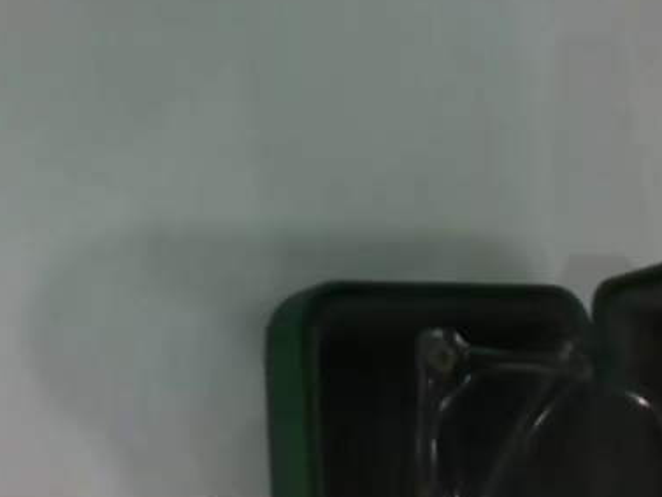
Point column 85, row 83 appears at a camera distance of twenty-one centimetres.
As the crow flies, point column 257, row 357 to point column 32, row 468 is five centimetres.
The scene depth at point column 230, row 178 is twenty-two centimetres.
The range from the camera to point column 257, row 357 is twenty-one centimetres.
The scene depth at point column 32, row 468 is nineteen centimetres.
